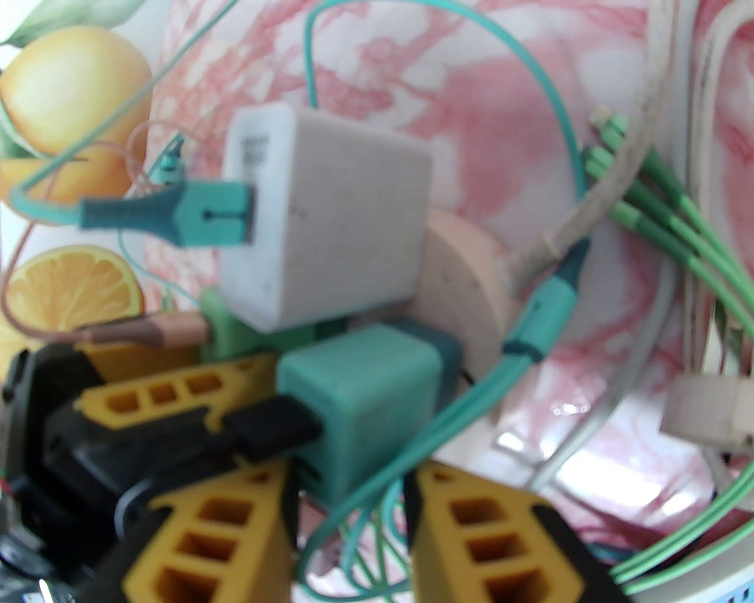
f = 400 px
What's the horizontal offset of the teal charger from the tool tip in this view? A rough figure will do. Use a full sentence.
The lateral shift required before the jaws line up with the teal charger is 2mm right.
